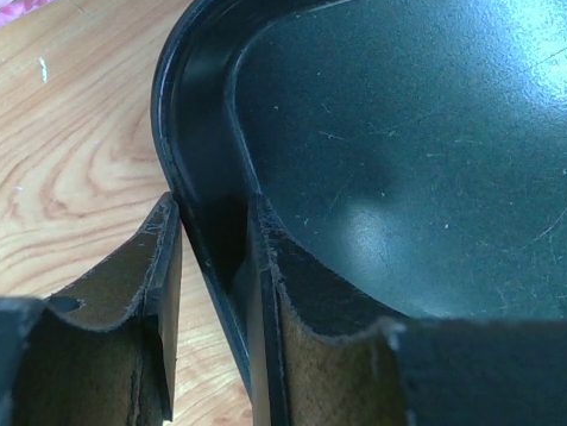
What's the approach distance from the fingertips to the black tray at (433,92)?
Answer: 1.4cm
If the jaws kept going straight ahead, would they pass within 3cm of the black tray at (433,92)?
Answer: nope
